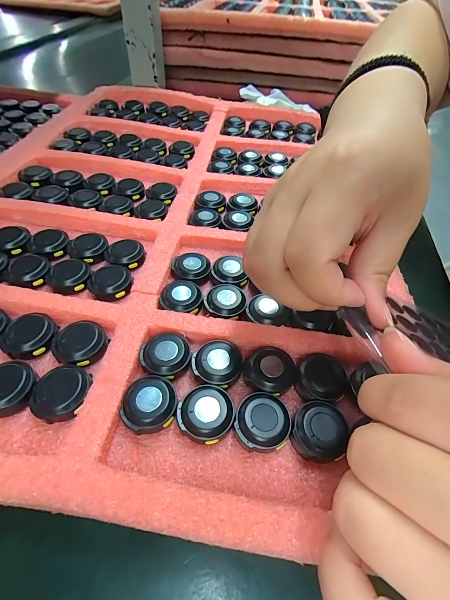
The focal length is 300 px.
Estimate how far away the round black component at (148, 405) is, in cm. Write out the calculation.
Opposite edges: (149, 375), (149, 433)
Actual span ~ 3.2 cm
Span in pixels = 433 - 375 = 58 px
Distance from the camera = focal length * actual span / span in pixels = 300 * 3.2 / 58 = 16.6 cm
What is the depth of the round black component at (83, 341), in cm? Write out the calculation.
Opposite edges: (51, 343), (108, 343)
Actual span ~ 3.6 cm
Span in pixels = 108 - 51 = 57 px
Distance from the camera = focal length * actual span / span in pixels = 300 * 3.6 / 57 = 18.9 cm
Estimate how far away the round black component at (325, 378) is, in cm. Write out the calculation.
Opposite edges: (295, 382), (348, 382)
Actual span ~ 3.2 cm
Span in pixels = 348 - 295 = 53 px
Distance from the camera = focal length * actual span / span in pixels = 300 * 3.2 / 53 = 18.1 cm
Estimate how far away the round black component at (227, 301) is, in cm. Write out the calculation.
Opposite edges: (203, 301), (246, 301)
Actual span ~ 3.1 cm
Span in pixels = 246 - 203 = 43 px
Distance from the camera = focal length * actual span / span in pixels = 300 * 3.1 / 43 = 21.6 cm
